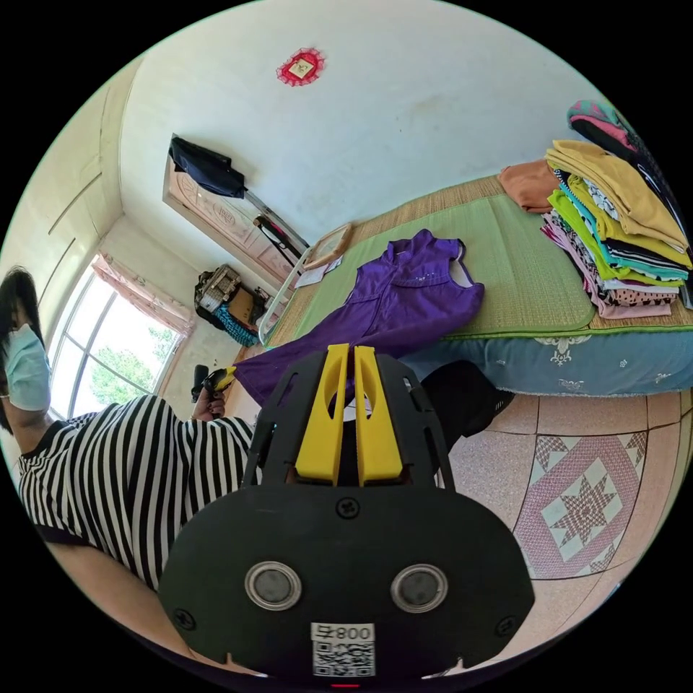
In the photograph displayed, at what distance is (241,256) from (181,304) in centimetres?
156.7

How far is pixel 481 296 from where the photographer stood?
516mm

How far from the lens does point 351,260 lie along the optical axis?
4.026 feet

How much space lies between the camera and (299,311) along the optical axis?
133.1 cm

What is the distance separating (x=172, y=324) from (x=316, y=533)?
3.97 m

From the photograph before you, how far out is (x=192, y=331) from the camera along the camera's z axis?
298.2cm

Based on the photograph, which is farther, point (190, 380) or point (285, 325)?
point (190, 380)

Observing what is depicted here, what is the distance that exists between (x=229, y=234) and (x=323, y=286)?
72.86 inches

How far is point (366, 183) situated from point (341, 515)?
1628 millimetres

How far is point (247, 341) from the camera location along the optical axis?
3.37m

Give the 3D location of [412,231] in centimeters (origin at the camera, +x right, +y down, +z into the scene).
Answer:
(34.0, -65.1, 95.6)

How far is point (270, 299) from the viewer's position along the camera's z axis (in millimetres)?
2978

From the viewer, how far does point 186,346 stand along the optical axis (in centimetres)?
294.5

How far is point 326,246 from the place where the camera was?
1513 mm

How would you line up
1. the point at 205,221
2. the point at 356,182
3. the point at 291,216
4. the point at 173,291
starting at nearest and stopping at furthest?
the point at 356,182, the point at 291,216, the point at 205,221, the point at 173,291

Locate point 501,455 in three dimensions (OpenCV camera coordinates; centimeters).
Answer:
(72.7, 49.3, 73.6)

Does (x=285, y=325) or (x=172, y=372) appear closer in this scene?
(x=285, y=325)

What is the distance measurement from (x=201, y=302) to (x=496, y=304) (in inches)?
136.52

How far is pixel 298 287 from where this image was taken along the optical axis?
1.55 m

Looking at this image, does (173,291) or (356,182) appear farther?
(173,291)

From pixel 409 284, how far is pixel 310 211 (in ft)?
4.34

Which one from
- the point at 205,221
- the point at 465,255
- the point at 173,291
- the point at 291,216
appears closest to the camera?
the point at 465,255

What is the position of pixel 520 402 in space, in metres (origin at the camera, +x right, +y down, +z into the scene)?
(0.847, 0.249, 0.779)
